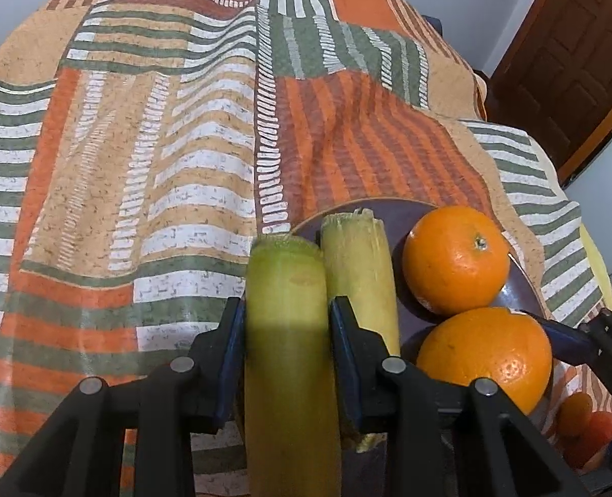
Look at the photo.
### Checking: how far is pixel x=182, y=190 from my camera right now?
roughly 15.7 centimeters

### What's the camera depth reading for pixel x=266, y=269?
roughly 11.3 centimeters

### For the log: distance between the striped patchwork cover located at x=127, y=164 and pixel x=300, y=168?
roughly 11.6 centimeters

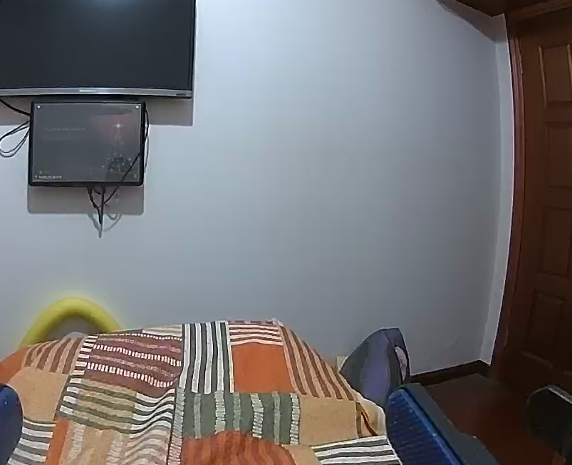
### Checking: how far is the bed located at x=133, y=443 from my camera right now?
roughly 56.0 centimeters

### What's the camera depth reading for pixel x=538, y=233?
roughly 200.0 centimeters

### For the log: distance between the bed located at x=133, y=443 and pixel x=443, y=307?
roughly 188.2 centimeters

